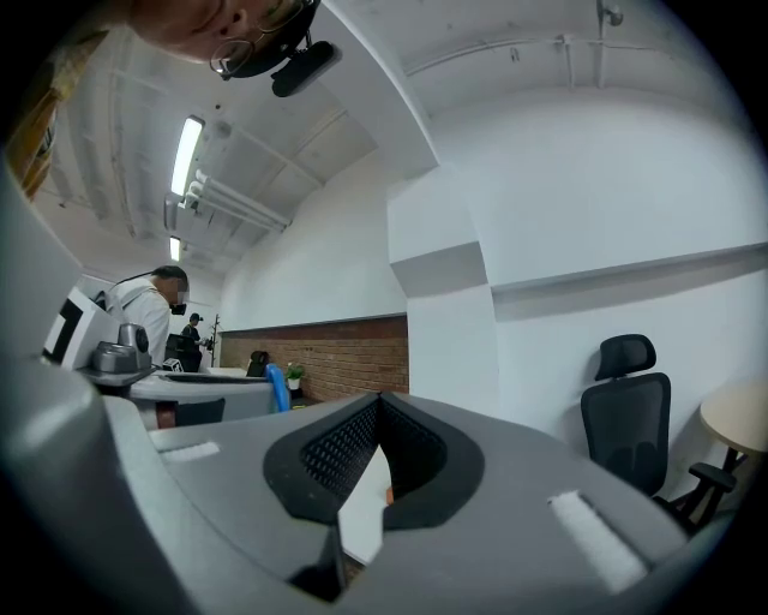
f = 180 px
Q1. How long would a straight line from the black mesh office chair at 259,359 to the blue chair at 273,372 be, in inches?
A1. 97.1 in

